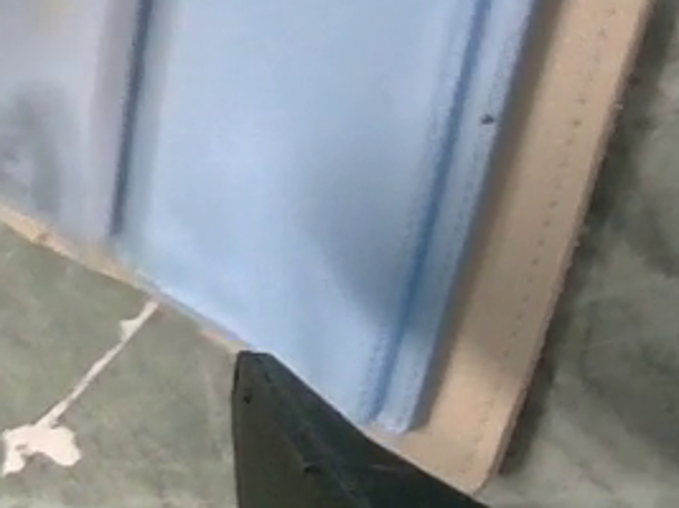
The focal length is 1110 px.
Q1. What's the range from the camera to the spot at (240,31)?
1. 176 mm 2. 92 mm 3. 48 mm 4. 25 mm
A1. 1

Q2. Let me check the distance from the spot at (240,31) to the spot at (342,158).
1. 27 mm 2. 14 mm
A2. 1

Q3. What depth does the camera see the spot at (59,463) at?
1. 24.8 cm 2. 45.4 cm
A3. 1

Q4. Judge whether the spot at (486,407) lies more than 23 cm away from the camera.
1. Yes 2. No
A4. 2

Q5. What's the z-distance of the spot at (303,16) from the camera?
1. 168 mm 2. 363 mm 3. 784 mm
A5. 1

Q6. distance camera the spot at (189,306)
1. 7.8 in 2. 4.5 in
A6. 1

